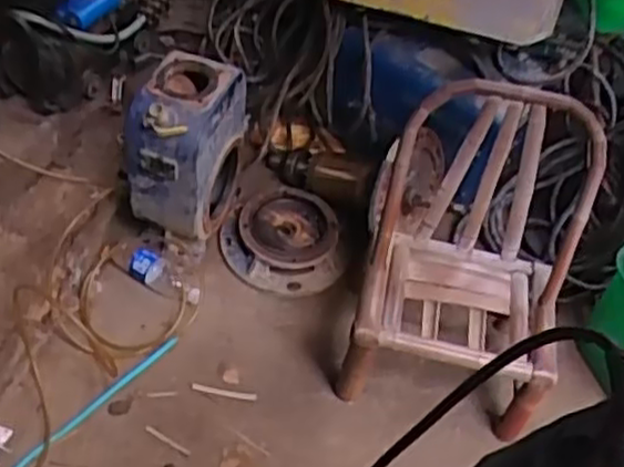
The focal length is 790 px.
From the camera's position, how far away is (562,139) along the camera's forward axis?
1.675 meters

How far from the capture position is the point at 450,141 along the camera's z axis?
5.391 ft

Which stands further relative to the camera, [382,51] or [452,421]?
[382,51]

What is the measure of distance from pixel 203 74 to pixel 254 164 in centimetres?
39.1

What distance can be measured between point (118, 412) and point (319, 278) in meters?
0.485

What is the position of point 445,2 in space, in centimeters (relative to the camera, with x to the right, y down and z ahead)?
(24.1, -42.1, 145.9)

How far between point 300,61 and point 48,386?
857 mm

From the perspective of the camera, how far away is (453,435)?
4.799 feet

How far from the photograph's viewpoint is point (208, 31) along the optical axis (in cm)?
206.1

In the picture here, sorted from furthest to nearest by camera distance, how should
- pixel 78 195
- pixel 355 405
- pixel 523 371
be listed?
pixel 78 195, pixel 355 405, pixel 523 371

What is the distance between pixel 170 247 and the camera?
1.612 meters

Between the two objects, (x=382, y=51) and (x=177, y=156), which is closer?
(x=177, y=156)

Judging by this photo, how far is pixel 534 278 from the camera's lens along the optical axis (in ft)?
4.783

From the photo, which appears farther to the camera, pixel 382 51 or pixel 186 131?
pixel 382 51

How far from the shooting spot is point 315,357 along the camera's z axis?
5.195 ft

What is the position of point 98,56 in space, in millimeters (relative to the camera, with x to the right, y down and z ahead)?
(-511, -423, 1856)

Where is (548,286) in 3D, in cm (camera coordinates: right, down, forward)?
(41.9, 9.4, 144.2)

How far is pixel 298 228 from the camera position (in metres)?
1.659

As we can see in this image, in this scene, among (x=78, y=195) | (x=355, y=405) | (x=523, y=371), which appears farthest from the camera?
(x=78, y=195)

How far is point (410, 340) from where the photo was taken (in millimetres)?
1337

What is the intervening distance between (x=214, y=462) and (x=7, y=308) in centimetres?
50.2

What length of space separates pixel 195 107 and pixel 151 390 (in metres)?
0.531

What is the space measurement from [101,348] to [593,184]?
93.7cm
